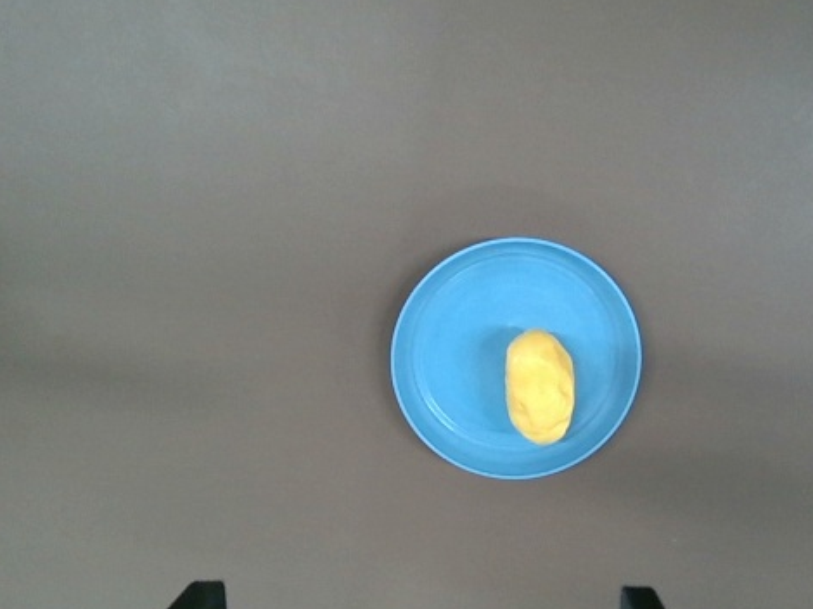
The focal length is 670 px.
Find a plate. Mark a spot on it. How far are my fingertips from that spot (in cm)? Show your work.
Where the fingertips would meet: at (429, 601), depth ≈ 16.4 cm
Plate: at (497, 289), depth ≈ 52.9 cm
Ahead = object depth - fingertip depth = 52.9 - 16.4 = 36.5 cm
Right of the fingertips ≈ 3.0 cm
Down from the fingertips ≈ -11.3 cm
Total distance = sqrt(ahead^2 + right^2 + down^2) = sqrt(36.5^2 + 3.0^2 + (-11.3)^2) = 38.3 cm
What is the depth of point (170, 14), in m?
0.488
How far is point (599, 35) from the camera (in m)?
0.487
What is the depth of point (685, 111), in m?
0.499
